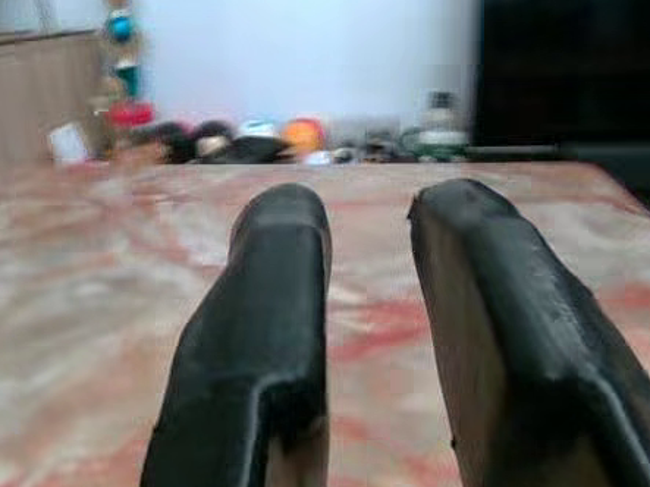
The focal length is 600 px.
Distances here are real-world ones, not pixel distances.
(1) How far apart, point to point, are pixel (40, 431) and pixel (41, 389)? Reply in plain English.
Solution: Measured point to point, pixel (40, 431) and pixel (41, 389) are 44 millimetres apart.
(2) What's the distance between pixel (59, 229) and pixel (88, 311)? Reply in plain English.
Solution: The 3D distance between pixel (59, 229) and pixel (88, 311) comes to 214 millimetres.
(3) how far away is pixel (41, 389) from the camera in this shot
Reply in plain English.
Solution: Pixel (41, 389) appears at a camera distance of 368 millimetres.
(4) Not the pixel distance, the real one: how far is pixel (386, 456) from pixel (147, 204)? Reply in plain English.
Solution: distance from pixel (386, 456) to pixel (147, 204) is roughly 498 millimetres
(5) From the camera's point of view, which is nearer: pixel (59, 229) or pixel (88, 311)? Reply in plain English.
Solution: Of pixel (88, 311) and pixel (59, 229), the one nearer the lens is pixel (88, 311).
(6) I want to know how far pixel (88, 250) is from the camera. Reply in plain English.
Solution: The depth at pixel (88, 250) is 575 millimetres.
(7) Find the depth of pixel (386, 456). Reply in plain English.
Solution: The camera is separated from pixel (386, 456) by 308 millimetres.
(8) Estimate how far from the lens pixel (40, 431) is. Reply in plain English.
Solution: Pixel (40, 431) lies at roughly 331 millimetres from the camera.
